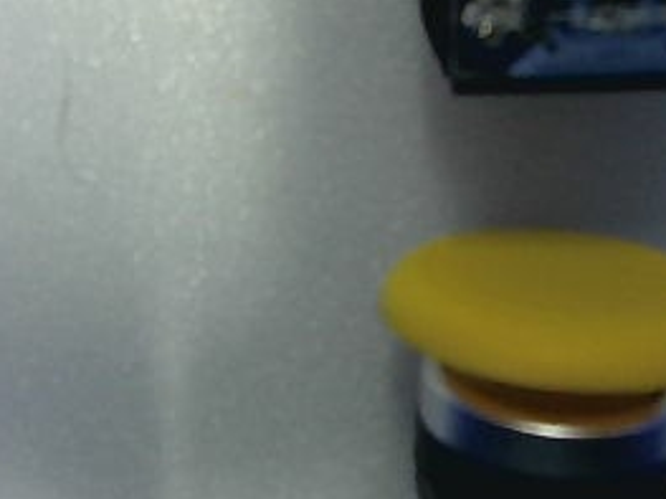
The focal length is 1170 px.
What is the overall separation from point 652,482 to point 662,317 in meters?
0.02

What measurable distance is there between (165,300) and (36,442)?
0.083 feet

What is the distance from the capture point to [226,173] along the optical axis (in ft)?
0.48

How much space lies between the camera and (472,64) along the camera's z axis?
0.374 ft

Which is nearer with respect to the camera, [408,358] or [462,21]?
[462,21]

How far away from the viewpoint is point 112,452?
15.5 centimetres

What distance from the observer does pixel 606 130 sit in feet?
0.47

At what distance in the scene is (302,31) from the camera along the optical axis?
0.14 meters

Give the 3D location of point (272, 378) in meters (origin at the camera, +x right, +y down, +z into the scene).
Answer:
(-0.008, 0.016, 0.152)

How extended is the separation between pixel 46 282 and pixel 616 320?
0.07 metres

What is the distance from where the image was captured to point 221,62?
0.464 ft

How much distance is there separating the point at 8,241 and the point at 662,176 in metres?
0.08

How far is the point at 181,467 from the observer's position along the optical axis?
6.13 inches

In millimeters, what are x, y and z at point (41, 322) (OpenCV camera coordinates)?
(-37, 9, 151)

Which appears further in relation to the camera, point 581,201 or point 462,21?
point 581,201

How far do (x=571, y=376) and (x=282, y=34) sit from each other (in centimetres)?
5.3

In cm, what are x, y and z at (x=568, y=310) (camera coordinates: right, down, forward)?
(2.5, 0.7, 12.6)

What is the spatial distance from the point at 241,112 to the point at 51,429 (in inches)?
1.89

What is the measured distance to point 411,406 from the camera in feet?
0.50

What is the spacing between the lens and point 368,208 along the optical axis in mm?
146

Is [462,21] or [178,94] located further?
[178,94]
